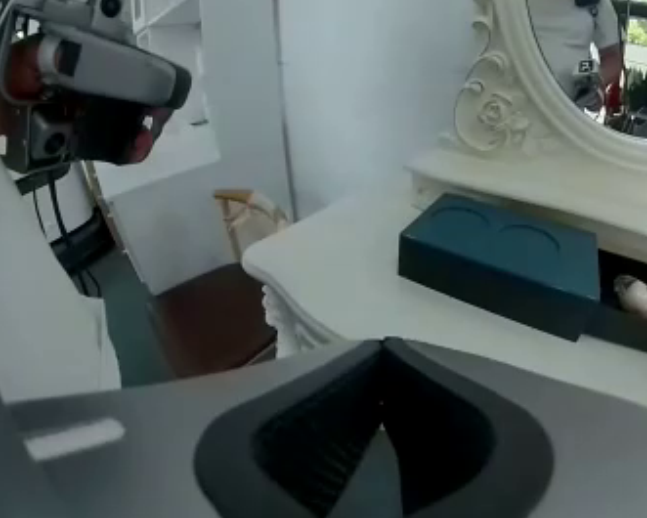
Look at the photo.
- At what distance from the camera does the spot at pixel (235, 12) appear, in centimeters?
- 68.0 centimeters.
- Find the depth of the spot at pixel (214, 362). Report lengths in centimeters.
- 73.2 centimeters.
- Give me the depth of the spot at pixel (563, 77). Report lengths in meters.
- 0.322 meters.
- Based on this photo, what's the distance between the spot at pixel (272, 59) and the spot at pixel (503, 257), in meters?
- 0.906 meters.
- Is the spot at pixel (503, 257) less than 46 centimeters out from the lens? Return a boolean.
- True
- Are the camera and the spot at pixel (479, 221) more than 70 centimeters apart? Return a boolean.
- False
